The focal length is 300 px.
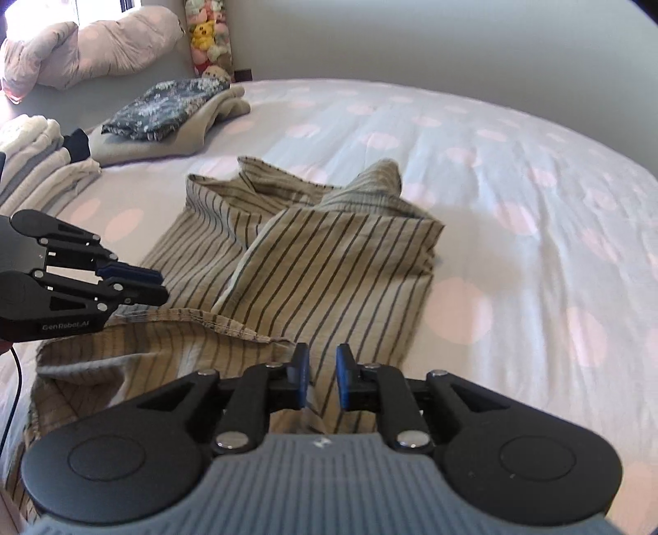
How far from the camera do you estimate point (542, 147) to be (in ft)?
1.767

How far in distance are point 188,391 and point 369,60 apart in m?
1.838

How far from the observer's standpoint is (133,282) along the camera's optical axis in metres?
0.204

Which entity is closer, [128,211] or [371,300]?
[371,300]

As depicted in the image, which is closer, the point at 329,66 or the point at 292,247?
the point at 292,247

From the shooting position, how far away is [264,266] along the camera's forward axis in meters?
0.256

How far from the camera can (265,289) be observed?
0.820 feet

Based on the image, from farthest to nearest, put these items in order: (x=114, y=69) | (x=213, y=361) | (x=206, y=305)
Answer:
1. (x=114, y=69)
2. (x=206, y=305)
3. (x=213, y=361)

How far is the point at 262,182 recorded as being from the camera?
0.374m

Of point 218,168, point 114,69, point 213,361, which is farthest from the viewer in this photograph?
point 114,69

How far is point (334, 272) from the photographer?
269 mm

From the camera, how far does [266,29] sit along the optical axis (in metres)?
1.431

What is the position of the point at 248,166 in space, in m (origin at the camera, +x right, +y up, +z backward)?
(-0.098, 0.145, -0.377)

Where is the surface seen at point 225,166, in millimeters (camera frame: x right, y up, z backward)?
(-162, 183, -467)

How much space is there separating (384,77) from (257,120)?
48.43 inches

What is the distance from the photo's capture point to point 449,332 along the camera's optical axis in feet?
0.828

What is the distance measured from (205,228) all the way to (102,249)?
142 millimetres

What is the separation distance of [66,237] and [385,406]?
249mm

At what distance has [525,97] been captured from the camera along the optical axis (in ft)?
3.770

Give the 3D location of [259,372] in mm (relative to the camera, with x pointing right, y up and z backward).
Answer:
(-20, -29, -91)

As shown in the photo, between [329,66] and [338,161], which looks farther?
[329,66]

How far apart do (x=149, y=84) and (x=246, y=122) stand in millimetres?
1400

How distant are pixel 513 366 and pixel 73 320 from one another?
1.081 feet
